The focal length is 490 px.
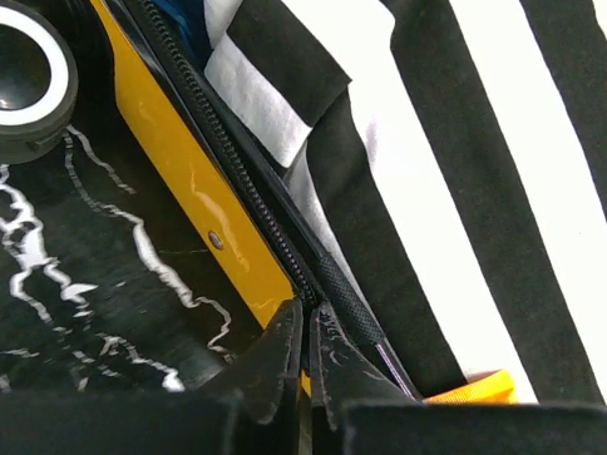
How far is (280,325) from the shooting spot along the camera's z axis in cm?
11.6

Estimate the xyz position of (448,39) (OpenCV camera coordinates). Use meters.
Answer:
(0.048, -0.062, 0.162)

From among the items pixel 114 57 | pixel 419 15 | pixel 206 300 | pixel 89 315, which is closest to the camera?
pixel 419 15

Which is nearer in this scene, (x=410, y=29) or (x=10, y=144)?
(x=410, y=29)

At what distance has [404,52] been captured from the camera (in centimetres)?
16.3

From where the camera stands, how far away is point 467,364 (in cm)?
16.6

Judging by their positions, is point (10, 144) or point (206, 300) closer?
point (10, 144)

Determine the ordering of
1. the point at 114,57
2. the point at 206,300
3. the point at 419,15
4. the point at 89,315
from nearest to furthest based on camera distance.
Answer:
1. the point at 419,15
2. the point at 114,57
3. the point at 89,315
4. the point at 206,300

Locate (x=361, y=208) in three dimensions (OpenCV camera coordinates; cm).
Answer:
(1.9, -0.6, 16.3)

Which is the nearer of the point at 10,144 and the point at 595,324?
the point at 595,324

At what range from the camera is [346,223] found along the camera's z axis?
16.4 cm

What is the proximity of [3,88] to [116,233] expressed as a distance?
77 millimetres

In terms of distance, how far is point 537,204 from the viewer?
0.547 ft

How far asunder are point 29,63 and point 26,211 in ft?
0.221

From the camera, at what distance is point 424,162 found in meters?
0.164

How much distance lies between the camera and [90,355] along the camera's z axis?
21.6 centimetres

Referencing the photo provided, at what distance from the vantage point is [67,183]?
0.232 metres

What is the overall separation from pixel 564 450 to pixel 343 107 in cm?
14.2

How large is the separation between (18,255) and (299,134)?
14.2 cm

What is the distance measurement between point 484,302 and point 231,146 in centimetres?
9.8

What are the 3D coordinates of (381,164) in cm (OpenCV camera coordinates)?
(2.6, -2.0, 16.2)

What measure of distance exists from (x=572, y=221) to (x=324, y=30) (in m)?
0.107

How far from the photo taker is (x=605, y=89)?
0.168 m
